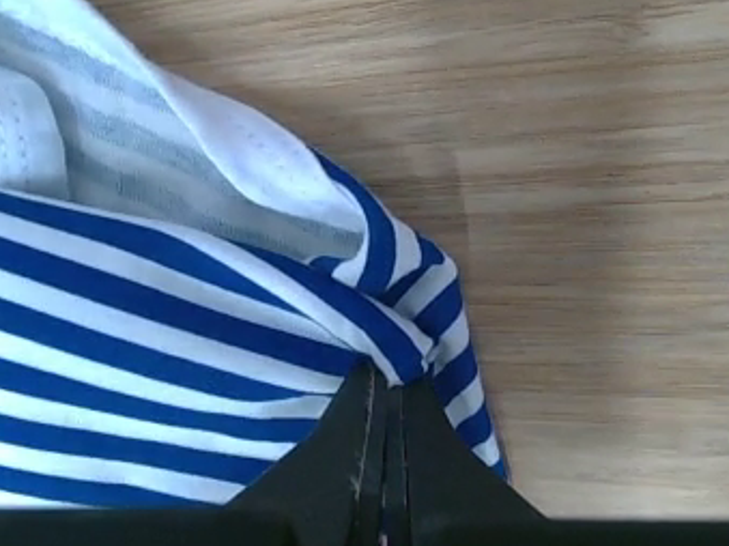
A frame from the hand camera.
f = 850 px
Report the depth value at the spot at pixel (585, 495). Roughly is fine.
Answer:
Around 0.15 m
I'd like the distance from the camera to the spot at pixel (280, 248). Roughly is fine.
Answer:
Around 0.14 m
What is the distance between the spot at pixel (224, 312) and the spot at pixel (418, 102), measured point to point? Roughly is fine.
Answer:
Around 0.05 m
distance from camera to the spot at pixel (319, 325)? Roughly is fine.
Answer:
Around 0.14 m
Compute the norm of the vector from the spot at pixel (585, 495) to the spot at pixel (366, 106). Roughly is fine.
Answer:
Around 0.08 m
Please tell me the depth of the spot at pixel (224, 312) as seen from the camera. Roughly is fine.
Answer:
Around 0.14 m
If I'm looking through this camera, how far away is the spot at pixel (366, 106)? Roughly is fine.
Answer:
Around 0.14 m
